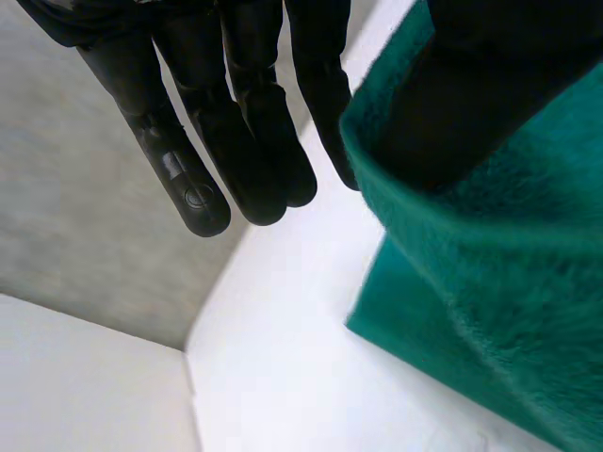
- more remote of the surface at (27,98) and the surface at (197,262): the surface at (197,262)
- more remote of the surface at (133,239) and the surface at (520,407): the surface at (133,239)
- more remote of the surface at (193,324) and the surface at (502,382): the surface at (193,324)
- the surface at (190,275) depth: 72 cm
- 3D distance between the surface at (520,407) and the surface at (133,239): 63 cm
